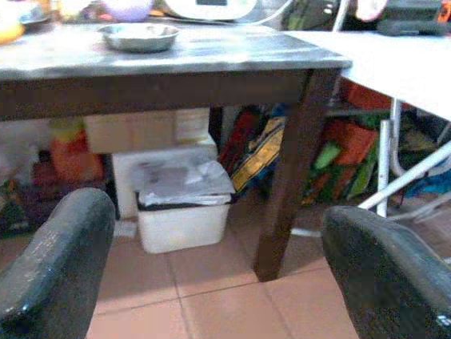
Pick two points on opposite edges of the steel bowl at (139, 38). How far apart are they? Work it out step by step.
Real span: about 13.2 cm
Opposite edges: (103, 38), (175, 38)
Span in the image = 175 - 103 = 72 px
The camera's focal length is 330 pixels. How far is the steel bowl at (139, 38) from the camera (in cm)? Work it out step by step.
Distance from the camera = focal length * real span / span in the image = 330 * 13.2 / 72 = 60.5 cm
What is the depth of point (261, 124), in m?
1.341
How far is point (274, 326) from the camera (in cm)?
94.7
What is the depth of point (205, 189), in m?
1.040
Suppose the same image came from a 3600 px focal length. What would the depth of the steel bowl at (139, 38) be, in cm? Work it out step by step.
Distance from the camera = focal length * real span / span in the image = 3600 * 13.2 / 72 = 660.0 cm
